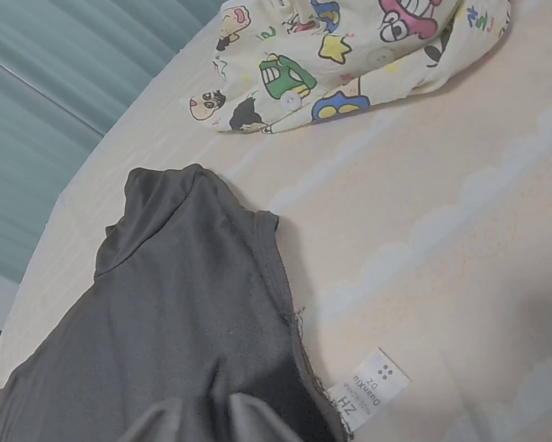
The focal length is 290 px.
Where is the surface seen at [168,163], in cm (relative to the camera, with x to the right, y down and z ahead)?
(-13.6, -7.7, 35.2)

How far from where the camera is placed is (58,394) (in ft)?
0.69

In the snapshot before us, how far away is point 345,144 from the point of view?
0.18 meters

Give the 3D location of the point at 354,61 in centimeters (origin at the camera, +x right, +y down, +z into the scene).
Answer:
(5.0, -9.3, 16.3)

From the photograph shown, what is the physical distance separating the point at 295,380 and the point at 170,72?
3.084ft

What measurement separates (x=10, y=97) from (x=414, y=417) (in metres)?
1.87

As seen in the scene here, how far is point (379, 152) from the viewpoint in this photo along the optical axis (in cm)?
16.7

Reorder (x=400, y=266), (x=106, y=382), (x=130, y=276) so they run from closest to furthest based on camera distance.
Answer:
1. (x=400, y=266)
2. (x=106, y=382)
3. (x=130, y=276)

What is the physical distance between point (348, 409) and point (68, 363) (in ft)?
0.96

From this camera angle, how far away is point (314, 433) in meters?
0.10

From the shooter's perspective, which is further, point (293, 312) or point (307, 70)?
point (307, 70)

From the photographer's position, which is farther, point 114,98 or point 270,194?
point 114,98

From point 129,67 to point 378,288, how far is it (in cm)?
155.3

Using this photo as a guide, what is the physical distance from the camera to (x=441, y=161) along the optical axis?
5.54 inches

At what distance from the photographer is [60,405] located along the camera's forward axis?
0.651ft

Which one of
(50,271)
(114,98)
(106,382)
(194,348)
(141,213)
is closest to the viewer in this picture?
(194,348)

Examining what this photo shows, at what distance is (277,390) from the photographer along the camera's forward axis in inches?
4.53

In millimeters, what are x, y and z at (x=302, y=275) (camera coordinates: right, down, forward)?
(14, 28, 152)

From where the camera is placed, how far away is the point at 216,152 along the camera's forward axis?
0.28m

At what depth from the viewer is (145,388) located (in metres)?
0.15

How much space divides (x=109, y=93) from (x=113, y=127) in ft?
1.34

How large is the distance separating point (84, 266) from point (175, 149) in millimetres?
226

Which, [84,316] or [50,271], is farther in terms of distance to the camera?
[50,271]
